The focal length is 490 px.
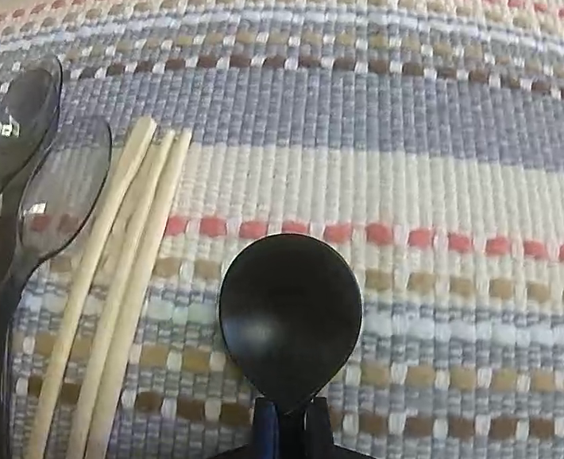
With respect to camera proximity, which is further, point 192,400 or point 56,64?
point 56,64

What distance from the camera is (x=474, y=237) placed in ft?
0.484

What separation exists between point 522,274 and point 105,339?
13.2cm

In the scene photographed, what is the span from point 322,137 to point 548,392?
111 mm

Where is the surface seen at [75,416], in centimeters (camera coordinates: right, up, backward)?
(-6.4, -5.5, -13.1)

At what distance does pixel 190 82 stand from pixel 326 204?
0.243 ft

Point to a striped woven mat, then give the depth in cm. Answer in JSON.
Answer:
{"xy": [492, 163], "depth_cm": 15.8}

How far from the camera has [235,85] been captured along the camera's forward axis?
17.8cm

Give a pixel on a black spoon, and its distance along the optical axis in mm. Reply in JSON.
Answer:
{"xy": [291, 323], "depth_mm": 126}

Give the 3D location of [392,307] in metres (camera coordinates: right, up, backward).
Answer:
(0.033, -0.022, -0.140)

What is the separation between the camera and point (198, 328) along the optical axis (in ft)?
0.467

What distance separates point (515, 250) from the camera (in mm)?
145

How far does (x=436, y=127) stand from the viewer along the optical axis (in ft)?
0.542

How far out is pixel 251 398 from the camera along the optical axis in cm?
13.2

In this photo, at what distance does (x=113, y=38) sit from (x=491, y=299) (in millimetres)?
184

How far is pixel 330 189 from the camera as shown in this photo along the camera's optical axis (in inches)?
6.20

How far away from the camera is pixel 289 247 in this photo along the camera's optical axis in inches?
5.28

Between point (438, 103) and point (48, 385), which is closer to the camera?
point (48, 385)
